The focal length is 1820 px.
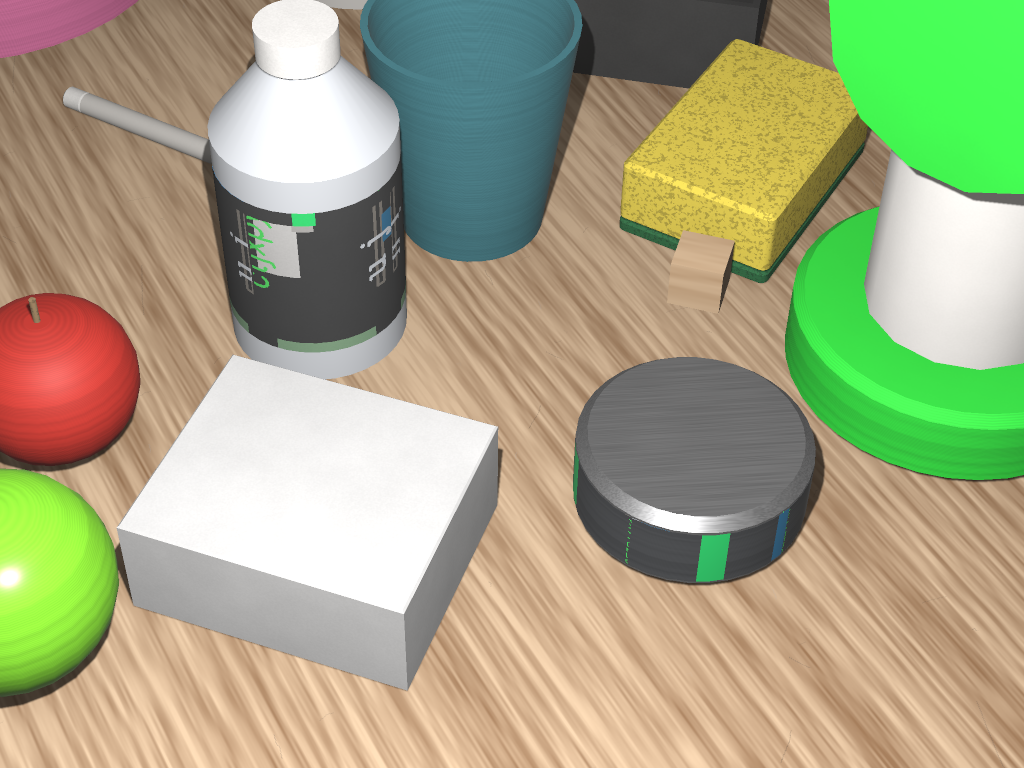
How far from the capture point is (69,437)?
0.64 metres

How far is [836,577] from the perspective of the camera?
64.3cm

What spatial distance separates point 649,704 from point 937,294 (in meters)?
0.18

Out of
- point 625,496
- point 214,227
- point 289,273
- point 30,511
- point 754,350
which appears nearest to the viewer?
point 30,511

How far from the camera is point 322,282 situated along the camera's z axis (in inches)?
26.46

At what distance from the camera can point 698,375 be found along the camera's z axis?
663 mm

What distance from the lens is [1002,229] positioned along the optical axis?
24.42 inches

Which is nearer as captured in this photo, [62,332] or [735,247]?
[62,332]

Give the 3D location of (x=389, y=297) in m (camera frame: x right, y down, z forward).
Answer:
(-0.047, -0.033, 0.699)

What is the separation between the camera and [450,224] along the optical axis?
2.429 feet

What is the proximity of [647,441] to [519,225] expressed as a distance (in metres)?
0.15

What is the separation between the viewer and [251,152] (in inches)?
25.19

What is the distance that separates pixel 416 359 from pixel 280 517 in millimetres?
132

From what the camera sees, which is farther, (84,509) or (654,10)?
(654,10)

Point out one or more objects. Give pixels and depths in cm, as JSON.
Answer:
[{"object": "can", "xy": [692, 469], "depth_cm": 63.0}, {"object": "sponge", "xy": [744, 157], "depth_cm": 75.0}]

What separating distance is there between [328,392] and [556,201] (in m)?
0.18

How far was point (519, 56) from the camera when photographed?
75.6 cm

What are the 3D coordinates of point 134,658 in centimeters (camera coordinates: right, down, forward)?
(-12.7, 9.3, 61.4)
